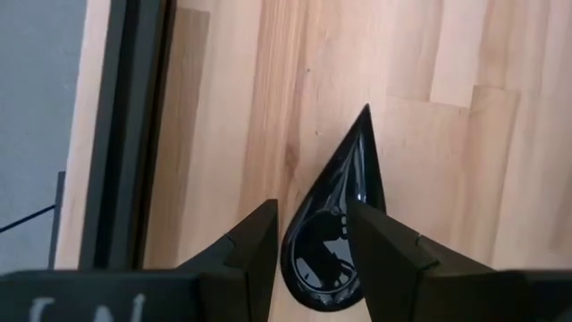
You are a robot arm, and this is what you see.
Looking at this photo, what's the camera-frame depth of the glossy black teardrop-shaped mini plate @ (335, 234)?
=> Roughly 13 centimetres.
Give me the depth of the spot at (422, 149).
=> Roughly 15 centimetres.
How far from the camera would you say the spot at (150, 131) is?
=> Roughly 13 centimetres.
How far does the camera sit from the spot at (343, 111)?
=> Roughly 14 centimetres.
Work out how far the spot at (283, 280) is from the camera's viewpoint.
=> Roughly 14 centimetres.
